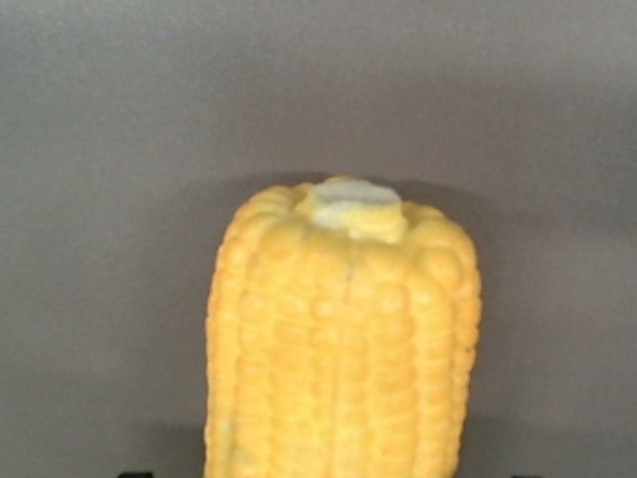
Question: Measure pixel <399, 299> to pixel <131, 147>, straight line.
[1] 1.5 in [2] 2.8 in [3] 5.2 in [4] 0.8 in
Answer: 2

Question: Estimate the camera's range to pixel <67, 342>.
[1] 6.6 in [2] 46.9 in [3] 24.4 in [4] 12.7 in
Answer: 1

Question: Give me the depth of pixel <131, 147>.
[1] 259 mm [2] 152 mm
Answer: 2

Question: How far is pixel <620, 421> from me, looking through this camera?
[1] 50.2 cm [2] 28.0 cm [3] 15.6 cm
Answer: 3

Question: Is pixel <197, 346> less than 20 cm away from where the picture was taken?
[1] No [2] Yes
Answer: 2

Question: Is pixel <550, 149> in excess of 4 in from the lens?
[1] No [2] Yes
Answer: 2

